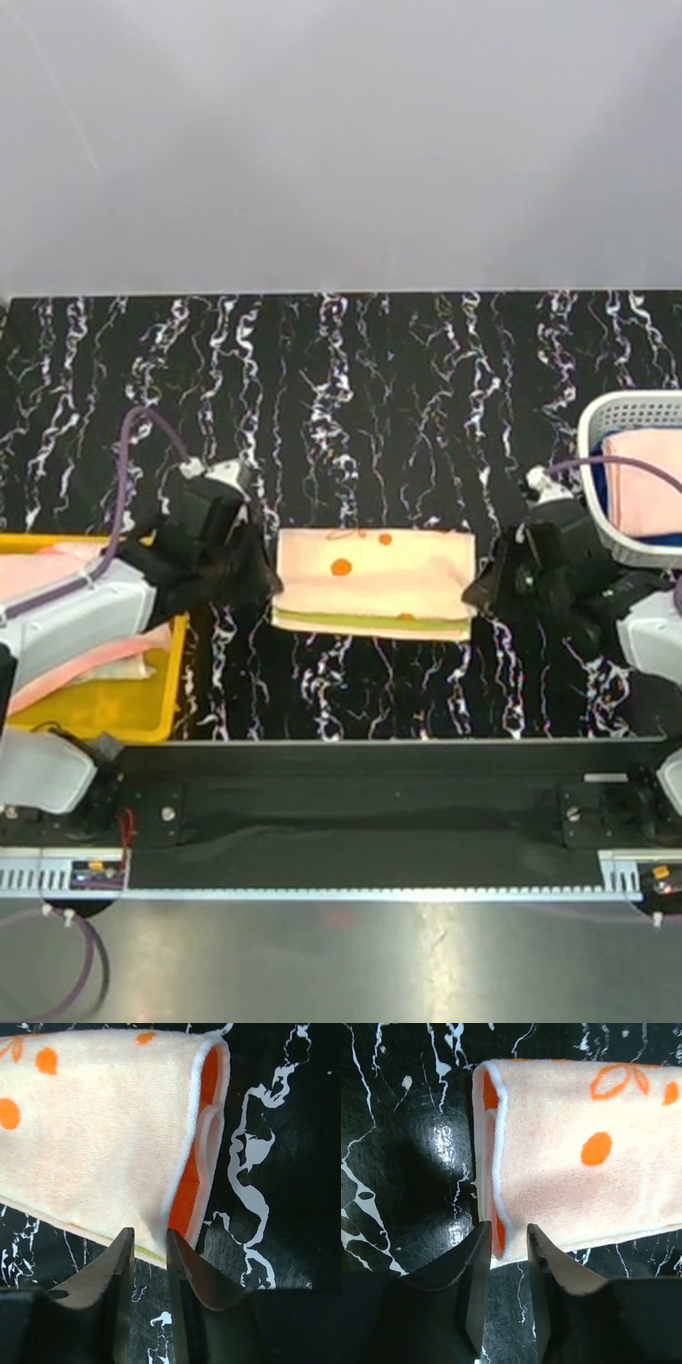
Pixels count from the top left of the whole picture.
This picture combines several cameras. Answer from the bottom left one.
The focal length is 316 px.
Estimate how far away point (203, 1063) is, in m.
0.145
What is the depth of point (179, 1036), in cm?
15.3
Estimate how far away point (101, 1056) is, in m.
0.172
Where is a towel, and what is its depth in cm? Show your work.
Location: (78, 1144)
Edges: (66, 1230), (79, 1031)
Apparent size = √((79 - 66)² + (1230 - 1031)²) = 199 px
Real size ≈ 12.7 cm
Distance from the camera = focal length × real size / apparent size = 316 × 12.7 / 199 = 20.2 cm
